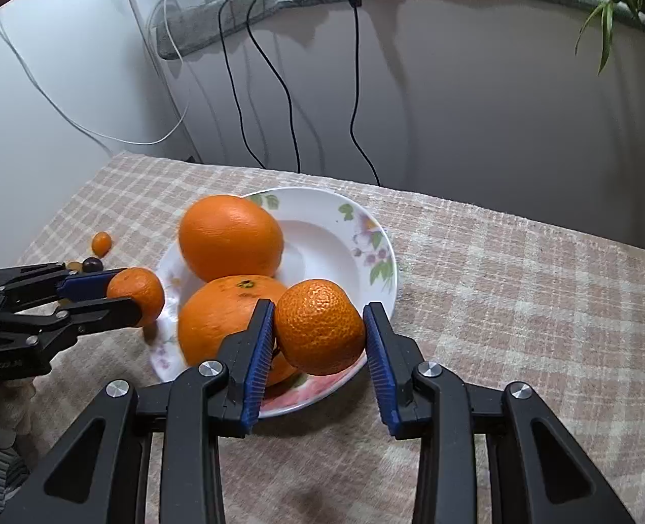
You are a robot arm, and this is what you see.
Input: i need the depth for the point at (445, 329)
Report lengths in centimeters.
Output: 18.8
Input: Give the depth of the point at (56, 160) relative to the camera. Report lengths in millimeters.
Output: 375
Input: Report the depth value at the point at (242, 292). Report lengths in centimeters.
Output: 15.5
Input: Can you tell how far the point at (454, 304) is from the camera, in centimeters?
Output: 19.7
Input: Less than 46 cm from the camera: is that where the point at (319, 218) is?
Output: yes
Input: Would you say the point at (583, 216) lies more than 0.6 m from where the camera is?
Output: no
